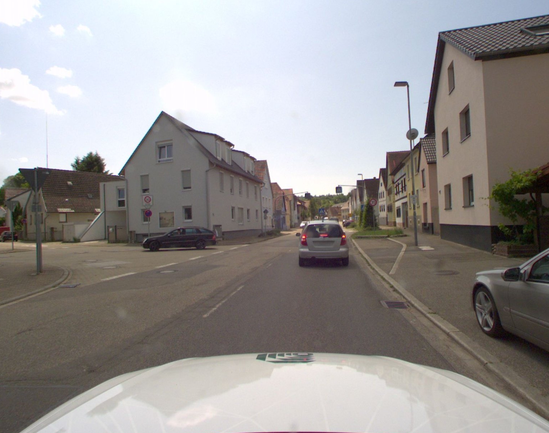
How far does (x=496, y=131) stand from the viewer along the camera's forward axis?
1201cm

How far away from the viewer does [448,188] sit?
60.5 ft

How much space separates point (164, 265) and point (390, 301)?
30.7 feet

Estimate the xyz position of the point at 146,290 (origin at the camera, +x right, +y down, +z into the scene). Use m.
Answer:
(-2.98, 1.70, 8.15)

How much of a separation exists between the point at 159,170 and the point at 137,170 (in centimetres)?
246

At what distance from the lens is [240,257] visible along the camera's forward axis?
15574 millimetres

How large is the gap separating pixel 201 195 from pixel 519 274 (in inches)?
1070

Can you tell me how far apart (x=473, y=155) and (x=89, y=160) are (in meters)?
65.9

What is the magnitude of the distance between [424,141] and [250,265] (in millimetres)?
19961

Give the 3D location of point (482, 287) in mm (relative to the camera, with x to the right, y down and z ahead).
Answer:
(2707, 916, 4474)

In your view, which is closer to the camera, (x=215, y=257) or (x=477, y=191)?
(x=477, y=191)

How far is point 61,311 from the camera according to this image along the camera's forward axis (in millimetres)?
6215

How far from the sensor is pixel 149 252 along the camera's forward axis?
2019 cm

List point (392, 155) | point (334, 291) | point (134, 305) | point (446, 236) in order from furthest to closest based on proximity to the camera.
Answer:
point (392, 155) > point (446, 236) > point (334, 291) > point (134, 305)

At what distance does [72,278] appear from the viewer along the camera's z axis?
33.1 feet

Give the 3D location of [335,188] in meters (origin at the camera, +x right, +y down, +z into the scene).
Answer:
(8.26, -3.77, 46.76)

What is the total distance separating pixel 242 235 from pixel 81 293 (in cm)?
2908

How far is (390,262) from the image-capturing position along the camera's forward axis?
39.8 feet

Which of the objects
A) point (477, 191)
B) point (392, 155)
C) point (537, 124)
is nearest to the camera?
point (537, 124)

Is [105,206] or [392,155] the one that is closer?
[105,206]

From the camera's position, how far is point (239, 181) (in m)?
36.7

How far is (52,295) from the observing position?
769cm
